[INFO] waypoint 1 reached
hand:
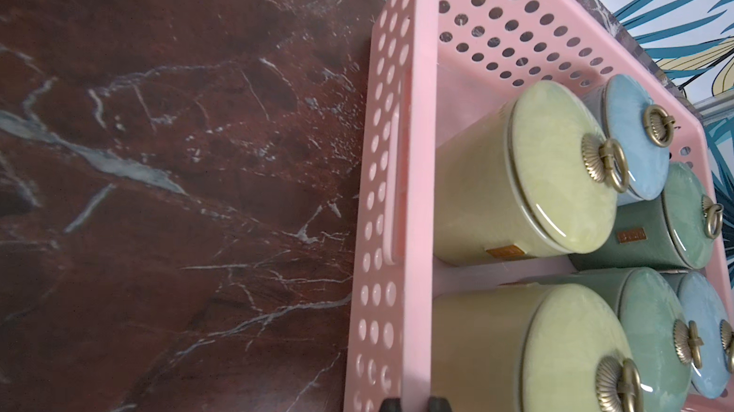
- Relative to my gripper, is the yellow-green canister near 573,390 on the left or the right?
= right
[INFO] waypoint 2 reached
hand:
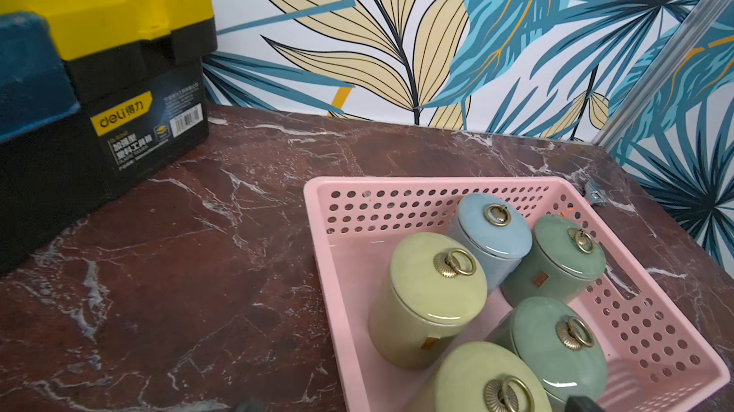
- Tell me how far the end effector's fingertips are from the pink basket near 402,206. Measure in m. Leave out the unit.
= 0.254
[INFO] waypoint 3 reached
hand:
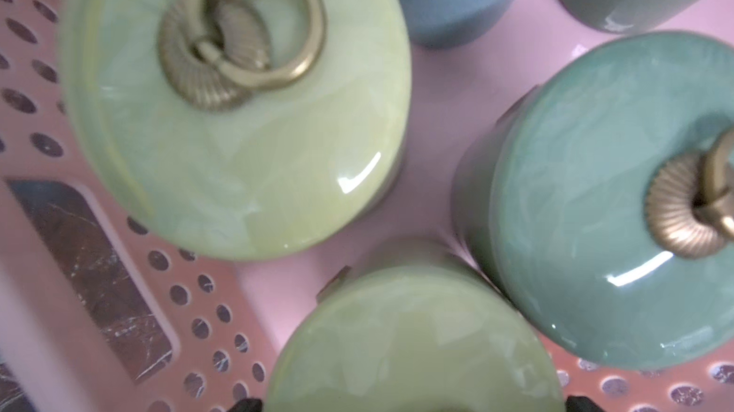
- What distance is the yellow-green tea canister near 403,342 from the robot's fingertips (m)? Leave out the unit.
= 0.034
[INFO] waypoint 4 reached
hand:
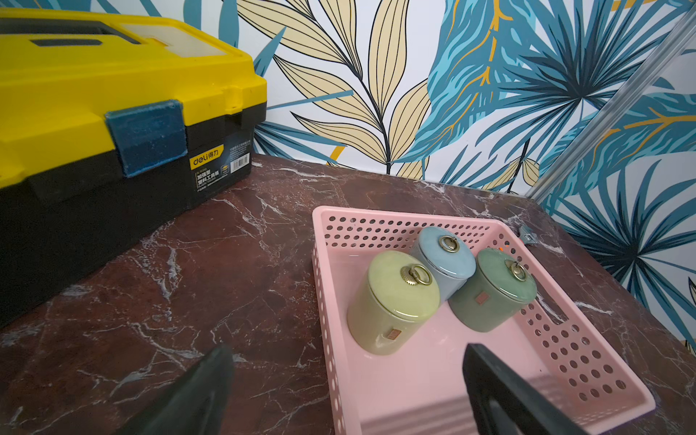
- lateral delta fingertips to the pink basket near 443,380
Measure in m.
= right 0.114
